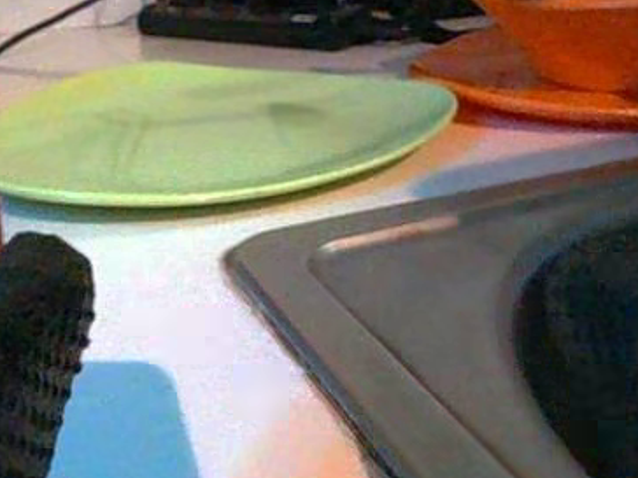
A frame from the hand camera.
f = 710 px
Of the spot at pixel 472,340 and the spot at pixel 347,463, the lower depth value goes to the spot at pixel 347,463.
The z-distance from the camera to the spot at pixel 158,142 is 0.34 m.
Of the spot at pixel 374,358 and the spot at pixel 442,49, the camera is farther from the spot at pixel 442,49.
Between the spot at pixel 435,20 and the spot at pixel 409,396, the more distant from the lens is the spot at pixel 435,20.
